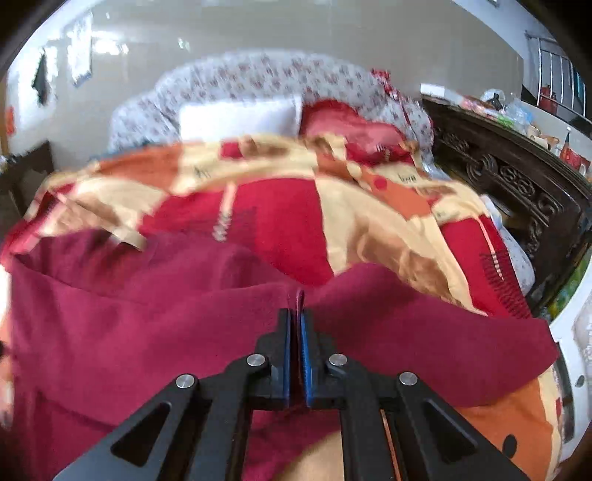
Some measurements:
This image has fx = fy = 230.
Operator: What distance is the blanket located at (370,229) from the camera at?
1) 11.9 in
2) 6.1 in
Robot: 1
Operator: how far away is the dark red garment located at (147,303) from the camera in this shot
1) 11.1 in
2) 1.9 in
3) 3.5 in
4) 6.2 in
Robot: 4
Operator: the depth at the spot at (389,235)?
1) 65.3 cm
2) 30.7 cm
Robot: 2
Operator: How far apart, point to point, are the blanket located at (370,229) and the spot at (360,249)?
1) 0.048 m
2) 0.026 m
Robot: 1
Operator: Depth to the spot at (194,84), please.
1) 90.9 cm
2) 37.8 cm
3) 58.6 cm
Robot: 3
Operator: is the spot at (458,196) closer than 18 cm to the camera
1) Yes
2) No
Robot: 2
